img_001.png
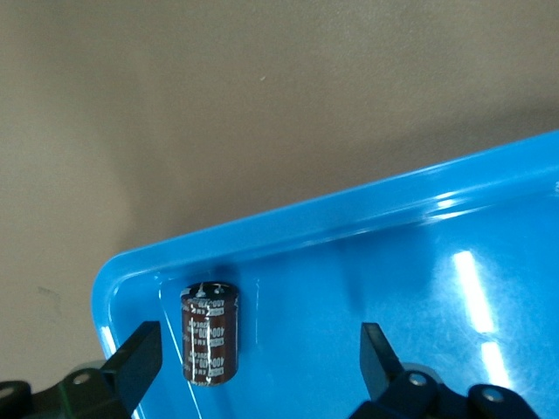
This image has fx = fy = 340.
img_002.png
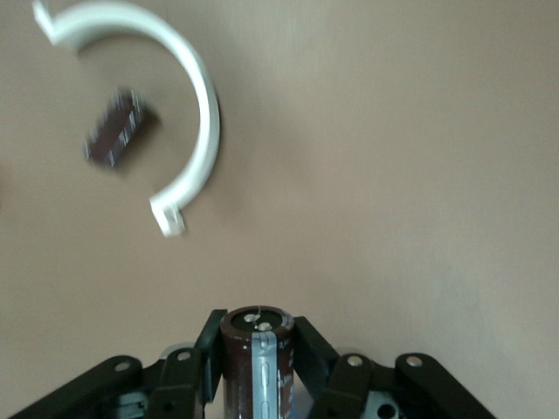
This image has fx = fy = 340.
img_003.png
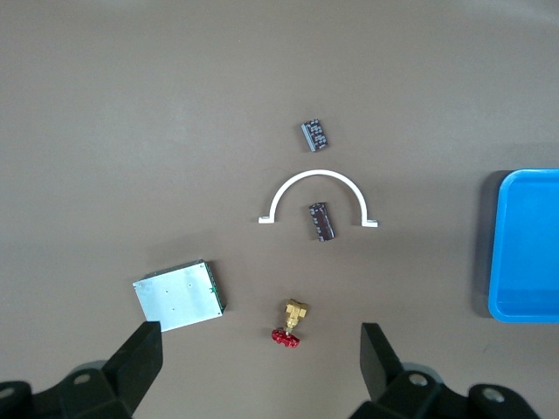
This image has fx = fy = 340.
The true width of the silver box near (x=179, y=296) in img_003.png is thirteen centimetres.
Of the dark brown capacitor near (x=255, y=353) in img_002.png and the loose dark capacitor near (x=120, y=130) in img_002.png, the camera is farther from the loose dark capacitor.
